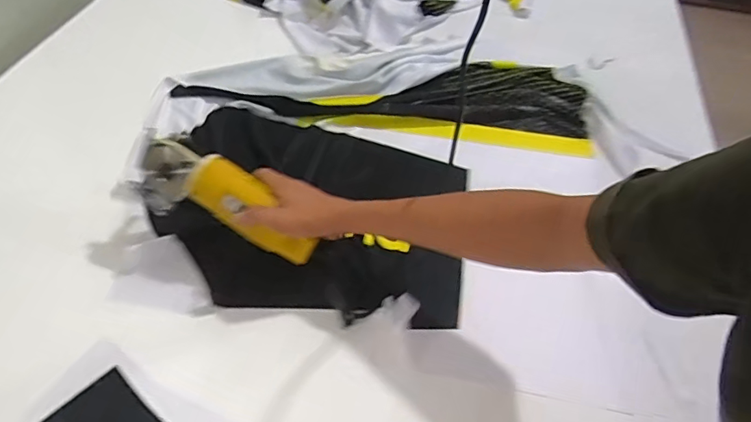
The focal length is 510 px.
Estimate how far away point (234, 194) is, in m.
0.61
